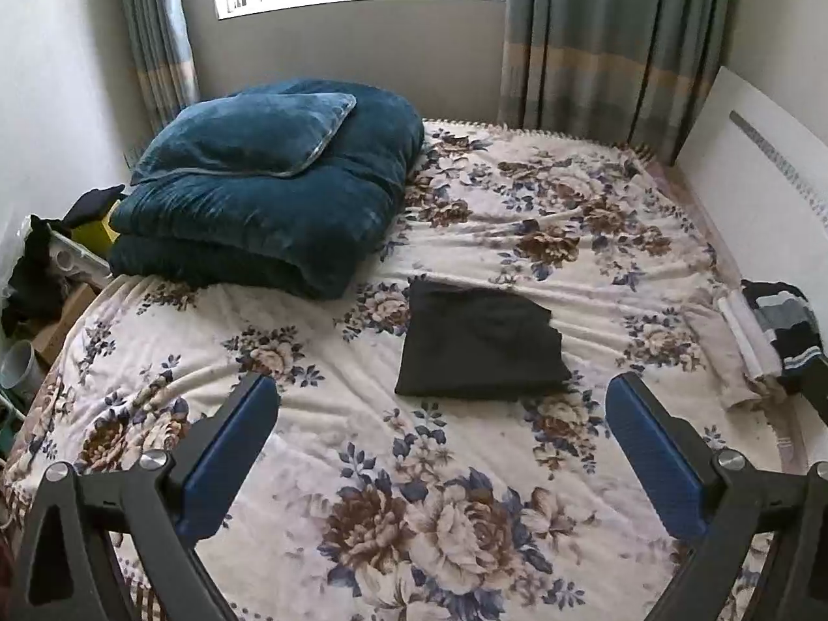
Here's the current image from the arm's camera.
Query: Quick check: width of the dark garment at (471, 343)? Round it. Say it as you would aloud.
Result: thirty-one centimetres
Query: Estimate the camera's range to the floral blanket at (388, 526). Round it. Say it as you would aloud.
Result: fifty-three centimetres
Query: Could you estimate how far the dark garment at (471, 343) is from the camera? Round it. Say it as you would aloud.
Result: seventy-eight centimetres
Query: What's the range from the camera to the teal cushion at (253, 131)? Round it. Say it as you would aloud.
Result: ninety-five centimetres
